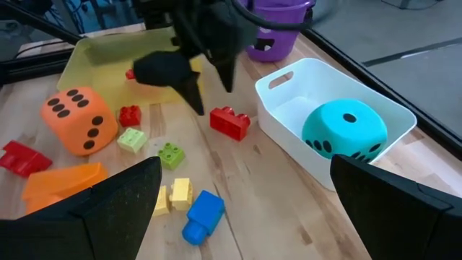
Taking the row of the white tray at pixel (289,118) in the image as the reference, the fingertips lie below it.
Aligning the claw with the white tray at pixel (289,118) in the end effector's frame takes 9.5cm right and 7.6cm down.
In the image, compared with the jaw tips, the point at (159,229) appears lower.
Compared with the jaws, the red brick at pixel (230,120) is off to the left.
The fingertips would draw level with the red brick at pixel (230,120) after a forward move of 26.2cm.
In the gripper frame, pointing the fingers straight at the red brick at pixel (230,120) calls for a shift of 1.1cm left and 6.6cm down.
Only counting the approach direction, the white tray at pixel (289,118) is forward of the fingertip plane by 30.3cm.
